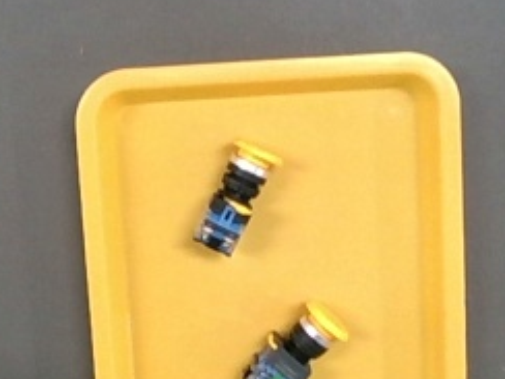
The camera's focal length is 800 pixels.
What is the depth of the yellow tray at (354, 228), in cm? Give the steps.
Actual size ≈ 26.4 cm
Edges: (90, 300), (462, 280)
Apparent size = sqrt((462 - 90)^2 + (300 - 280)^2) = 373 px
Distance = focal length * actual size / apparent size = 800 * 26.4 / 373 = 56.6 cm
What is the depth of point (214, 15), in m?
0.574
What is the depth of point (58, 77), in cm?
58.4
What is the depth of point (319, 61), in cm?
55.0
